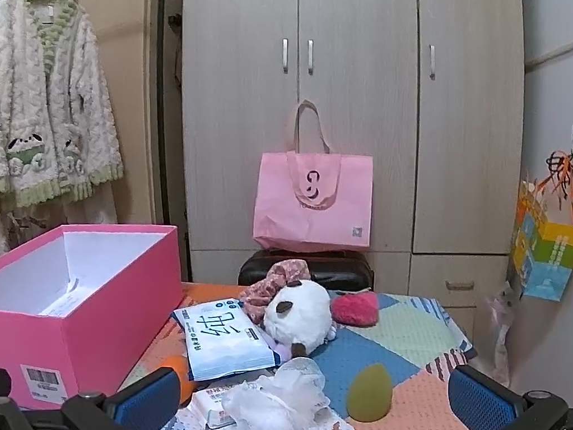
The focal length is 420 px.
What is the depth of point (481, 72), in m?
1.07
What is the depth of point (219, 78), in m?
1.11
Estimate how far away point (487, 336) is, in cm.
127.7
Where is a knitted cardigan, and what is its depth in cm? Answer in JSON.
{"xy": [38, 131], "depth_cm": 91.3}
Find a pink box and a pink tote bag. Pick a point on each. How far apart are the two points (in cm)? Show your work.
Pink box: at (60, 338), depth ≈ 29.5 cm
Pink tote bag: at (315, 199), depth ≈ 111.3 cm
Difference in the image plane ≈ 33.5 cm
Depth difference = 111.3 − 29.5 = 81.8 cm
Total distance = √(difference in the image plane² + depth difference²) = √(33.5² + 81.8²) = 88.4 cm
